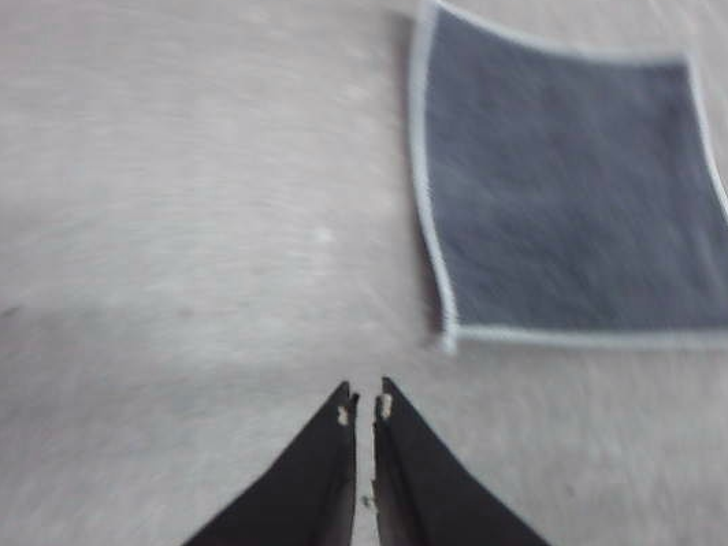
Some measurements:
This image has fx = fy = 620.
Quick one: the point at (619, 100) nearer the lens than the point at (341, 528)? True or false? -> False.
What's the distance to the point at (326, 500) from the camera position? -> Around 3.3 in.
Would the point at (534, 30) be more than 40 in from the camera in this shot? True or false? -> False.
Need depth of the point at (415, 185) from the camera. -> Around 14.8 in.
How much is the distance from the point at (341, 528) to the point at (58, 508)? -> Around 8.3 in.
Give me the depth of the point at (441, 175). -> Around 15.1 in.
